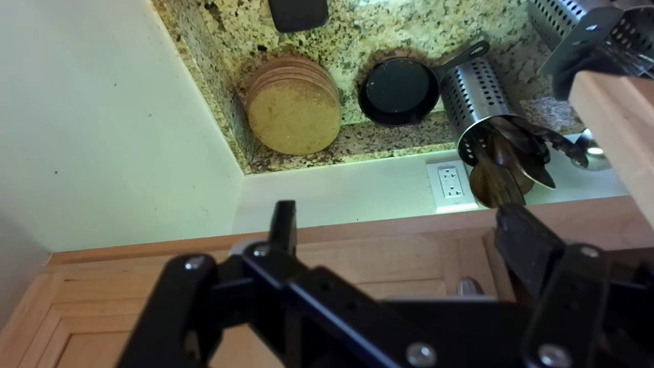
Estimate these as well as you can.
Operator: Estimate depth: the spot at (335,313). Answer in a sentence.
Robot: Looking through the camera, the spot at (335,313) is about 8.3 cm away.
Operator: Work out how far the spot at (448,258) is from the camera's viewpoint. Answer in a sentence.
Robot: From the lens, the spot at (448,258) is about 23.6 cm away.
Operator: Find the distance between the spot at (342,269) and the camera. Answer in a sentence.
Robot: From where the picture was taken, the spot at (342,269) is about 24.8 cm away.
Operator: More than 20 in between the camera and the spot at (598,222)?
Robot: Nope
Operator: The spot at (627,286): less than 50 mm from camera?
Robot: Nope
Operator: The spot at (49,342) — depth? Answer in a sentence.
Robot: Looking through the camera, the spot at (49,342) is about 27.6 cm away.
